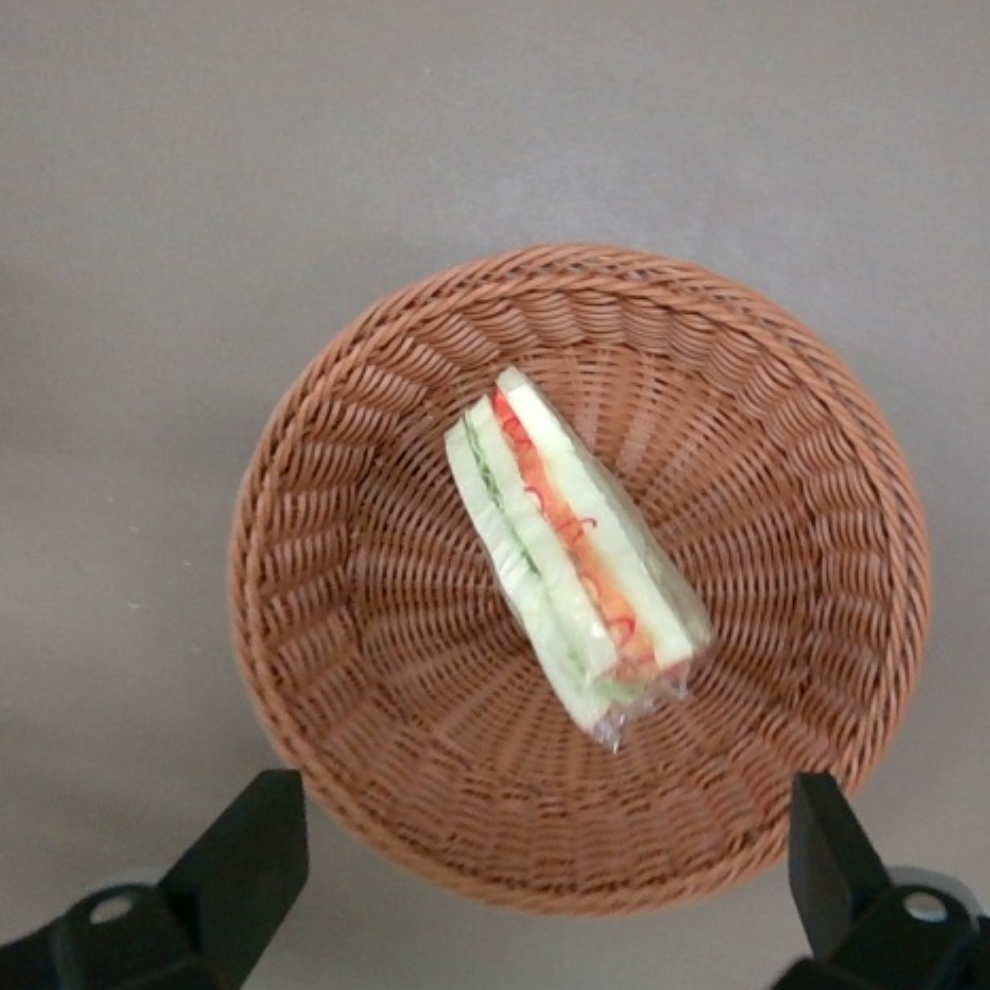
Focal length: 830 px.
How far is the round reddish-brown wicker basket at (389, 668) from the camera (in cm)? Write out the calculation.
True size ≈ 29.0 cm
Edge pixels: (338, 818), (816, 341)
Size in the image = √((816 - 338)² + (818 - 341)²) = 675 px
Distance = focal length · true size / size in the image = 830 · 29.0 / 675 = 35.7 cm
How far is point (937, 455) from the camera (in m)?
0.39
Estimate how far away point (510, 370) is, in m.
0.34
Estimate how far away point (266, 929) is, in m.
0.13
